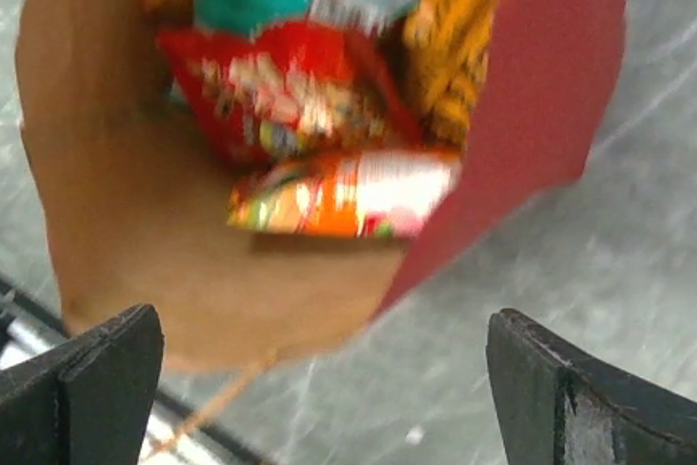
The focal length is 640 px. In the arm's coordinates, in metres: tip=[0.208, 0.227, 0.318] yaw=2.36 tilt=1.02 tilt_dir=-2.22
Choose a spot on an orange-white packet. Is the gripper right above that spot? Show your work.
Orange-white packet: at (344, 196)
Going straight down, the gripper lands at: (438, 321)
Error right in the image ~ -0.040 m
Error up in the image ~ 0.067 m
Image right, in the arm's axes = (cos(yaw), sin(yaw)) = (cos(2.36), sin(2.36)) = (-0.710, 0.704)
Image up, in the arm's axes = (-sin(yaw), cos(yaw)) = (-0.704, -0.710)
Move = error right * image right + error up * image up = -0.040 * (-0.710, 0.704) + 0.067 * (-0.704, -0.710) = (-0.019, -0.076) m
Goal = tip + move = (0.208, 0.227) + (-0.019, -0.076) = (0.189, 0.151) m
Length of the move = sqrt((-0.019)**2 + (-0.076)**2) = 0.078 m
Lined up (within 0.02 m)? 0.078 >= 0.02, so no
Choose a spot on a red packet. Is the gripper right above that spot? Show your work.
Red packet: at (287, 86)
Going straight down, the gripper lands at: (438, 321)
Error right in the image ~ -0.070 m
Error up in the image ~ 0.127 m
Image right, in the arm's axes = (cos(yaw), sin(yaw)) = (cos(2.36), sin(2.36)) = (-0.710, 0.704)
Image up, in the arm's axes = (-sin(yaw), cos(yaw)) = (-0.704, -0.710)
Move = error right * image right + error up * image up = -0.070 * (-0.710, 0.704) + 0.127 * (-0.704, -0.710) = (-0.040, -0.139) m
Goal = tip + move = (0.208, 0.227) + (-0.040, -0.139) = (0.168, 0.088) m
Length of the move = sqrt((-0.040)**2 + (-0.139)**2) = 0.145 m
Lined up (within 0.02 m)? 0.145 >= 0.02, so no
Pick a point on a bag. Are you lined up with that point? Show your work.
Bag: at (110, 183)
Going straight down, the gripper lands at: (438, 321)
Error right in the image ~ -0.162 m
Error up in the image ~ 0.072 m
Image right, in the arm's axes = (cos(yaw), sin(yaw)) = (cos(2.36), sin(2.36)) = (-0.710, 0.704)
Image up, in the arm's axes = (-sin(yaw), cos(yaw)) = (-0.704, -0.710)
Move = error right * image right + error up * image up = -0.162 * (-0.710, 0.704) + 0.072 * (-0.704, -0.710) = (0.064, -0.165) m
Goal = tip + move = (0.208, 0.227) + (0.064, -0.165) = (0.272, 0.062) m
Length of the move = sqrt(0.064**2 + (-0.165)**2) = 0.177 m
Lined up (within 0.02 m)? 0.177 >= 0.02, so no
